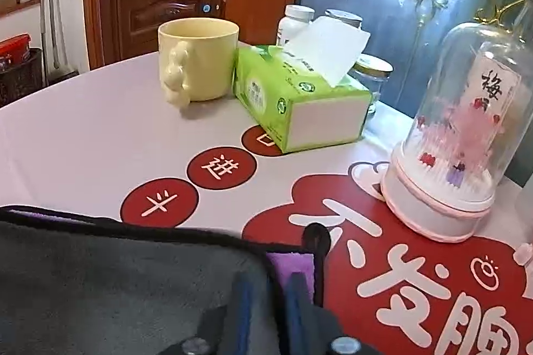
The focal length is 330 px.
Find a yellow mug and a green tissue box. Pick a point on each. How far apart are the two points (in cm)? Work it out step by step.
Yellow mug: at (195, 47), depth ~ 31.2 cm
Green tissue box: at (288, 98), depth ~ 27.9 cm
Gap across the image ~ 11.5 cm
Depth gap = 31.2 - 27.9 = 3.3 cm
Distance = sqrt(gap across the image**2 + depth gap**2) = sqrt(11.5**2 + 3.3**2) = 12.0 cm
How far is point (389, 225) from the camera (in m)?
0.264
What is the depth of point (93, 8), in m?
0.887
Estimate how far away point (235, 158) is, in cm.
30.4
